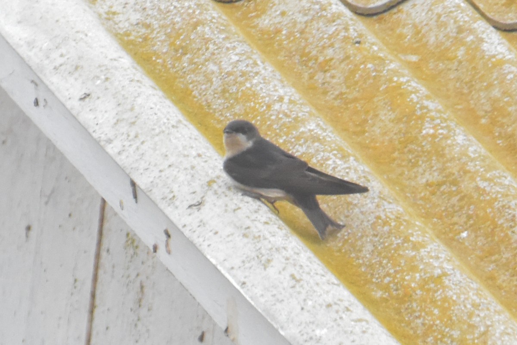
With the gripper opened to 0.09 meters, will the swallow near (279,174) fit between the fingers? yes
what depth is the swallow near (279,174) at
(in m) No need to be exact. 0.77 meters
